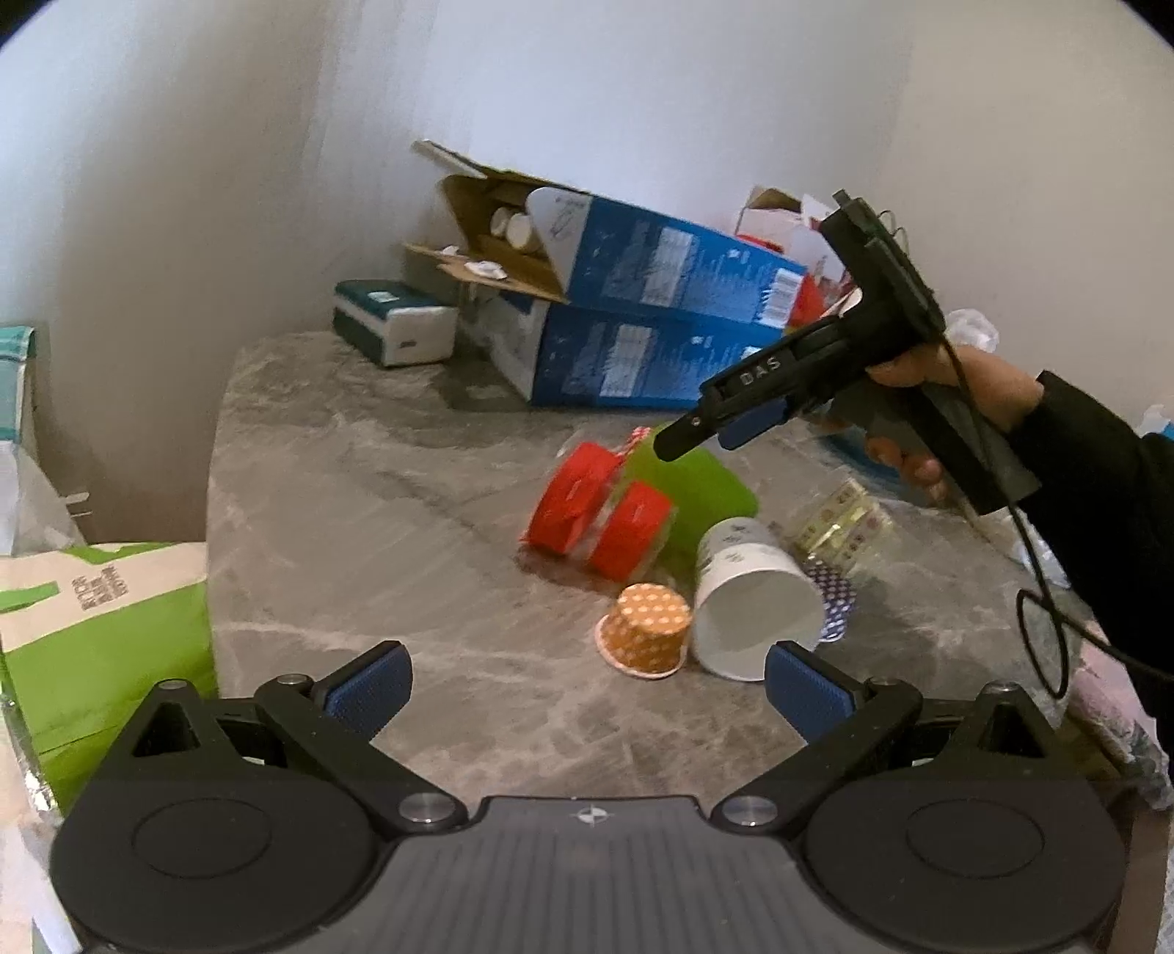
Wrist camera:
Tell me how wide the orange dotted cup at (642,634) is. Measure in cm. 4.3 cm
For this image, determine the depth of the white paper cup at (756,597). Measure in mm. 255 mm
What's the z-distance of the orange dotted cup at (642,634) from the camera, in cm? 25.8 cm
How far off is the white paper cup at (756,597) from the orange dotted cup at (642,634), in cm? 5.8 cm
